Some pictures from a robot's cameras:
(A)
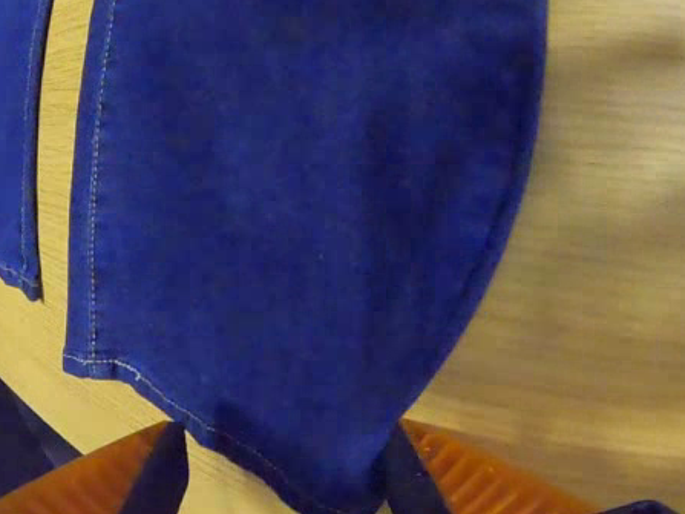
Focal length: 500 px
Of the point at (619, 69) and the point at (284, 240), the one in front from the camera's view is the point at (619, 69).
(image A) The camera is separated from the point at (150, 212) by 18.0 cm.
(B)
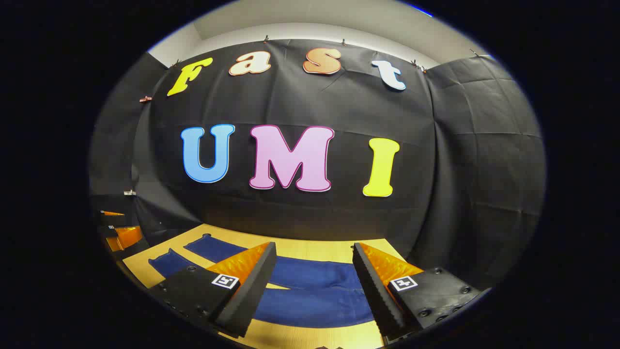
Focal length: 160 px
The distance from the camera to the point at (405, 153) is 65.8 cm.
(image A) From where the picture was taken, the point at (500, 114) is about 11.0 cm away.
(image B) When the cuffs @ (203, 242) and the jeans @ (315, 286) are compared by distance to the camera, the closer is the jeans.
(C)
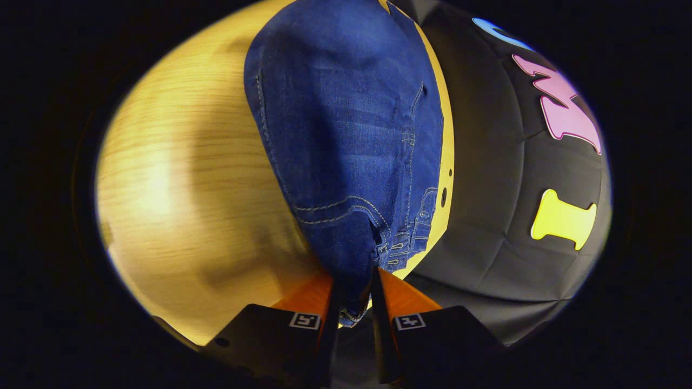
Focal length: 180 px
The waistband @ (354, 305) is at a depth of 11.1 cm.
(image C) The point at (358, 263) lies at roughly 11.6 cm from the camera.
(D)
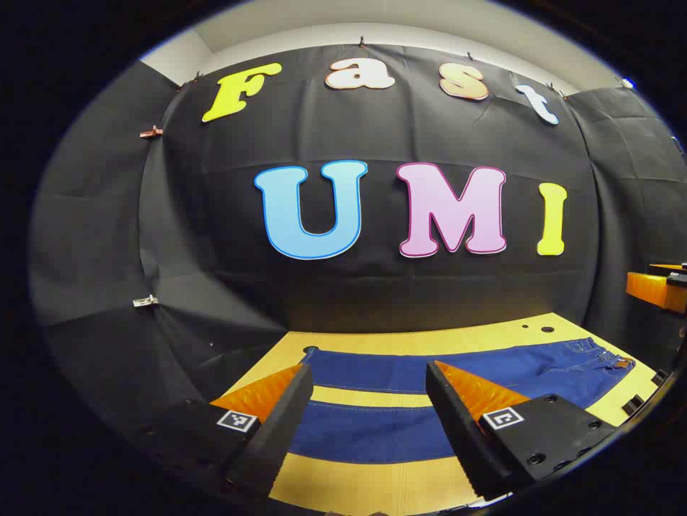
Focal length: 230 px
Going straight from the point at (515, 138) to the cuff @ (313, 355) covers 105.2 cm.
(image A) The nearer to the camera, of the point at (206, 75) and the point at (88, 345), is the point at (206, 75).
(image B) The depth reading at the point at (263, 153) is 62.2 cm.
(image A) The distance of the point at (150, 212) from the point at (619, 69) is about 16.8 cm.
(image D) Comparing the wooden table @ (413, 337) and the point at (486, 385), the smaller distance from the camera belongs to the point at (486, 385).
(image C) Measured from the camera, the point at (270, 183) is 9.5 cm away.
